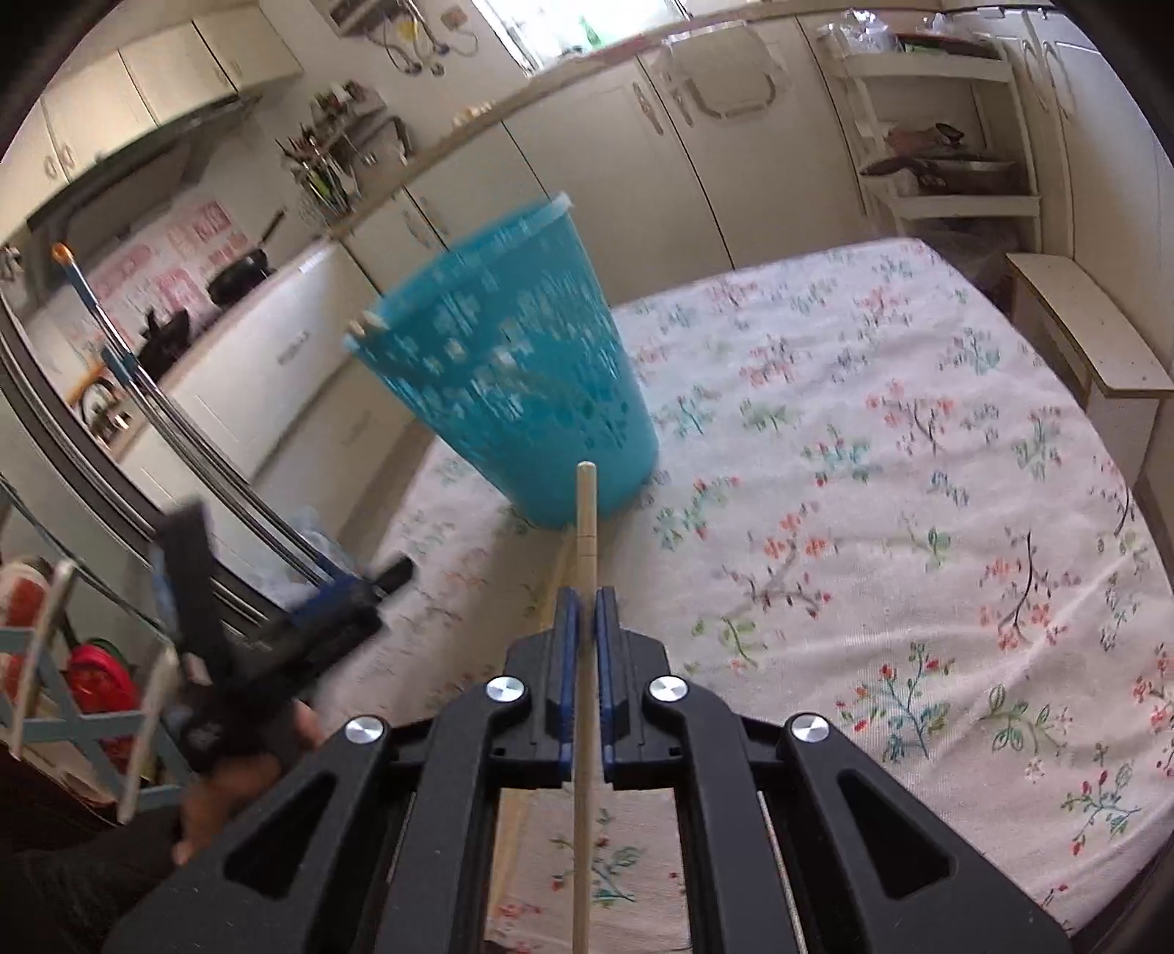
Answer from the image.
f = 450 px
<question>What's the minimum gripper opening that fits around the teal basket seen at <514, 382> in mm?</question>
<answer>110</answer>
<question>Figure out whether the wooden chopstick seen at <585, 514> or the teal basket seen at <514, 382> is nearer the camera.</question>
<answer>wooden chopstick</answer>
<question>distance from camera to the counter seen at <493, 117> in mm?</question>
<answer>800</answer>
